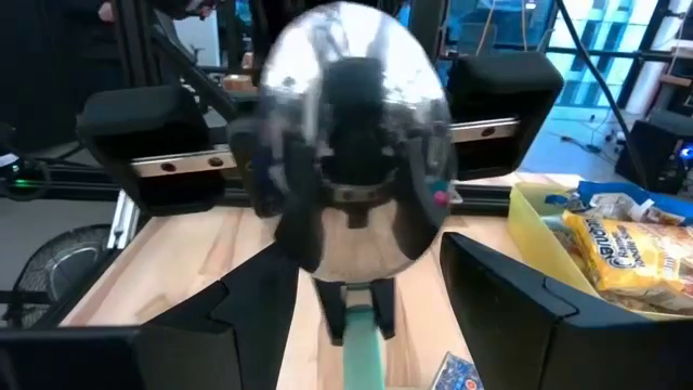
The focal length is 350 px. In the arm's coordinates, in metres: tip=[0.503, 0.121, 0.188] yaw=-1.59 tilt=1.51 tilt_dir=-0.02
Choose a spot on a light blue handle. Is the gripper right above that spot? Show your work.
Light blue handle: at (360, 358)
Spot straight below the gripper: below the image
Offset right in the image ≈ -0.006 m
Offset up in the image ≈ -0.018 m (measured parallel to the ground, though from here the point appears above the landing spot)
Image right, in the arm's axes = (cos(yaw), sin(yaw)) = (cos(-1.59), sin(-1.59)) = (-0.019, -1.000)
Image up, in the arm's axes = (-sin(yaw), cos(yaw)) = (1.000, -0.019)
Move = offset right · image right + offset up · image up = -0.006 · (-0.019, -1.000) + (-0.018) · (1.000, -0.019) = (-0.018, 0.006) m
New position = tip + move = (0.503, 0.121) + (-0.018, 0.006) = (0.485, 0.127) m
Length of the move = √((-0.018)² + 0.006²) = 0.019 m
Lined up (within 0.02 m)? 0.019 < 0.02, so yes
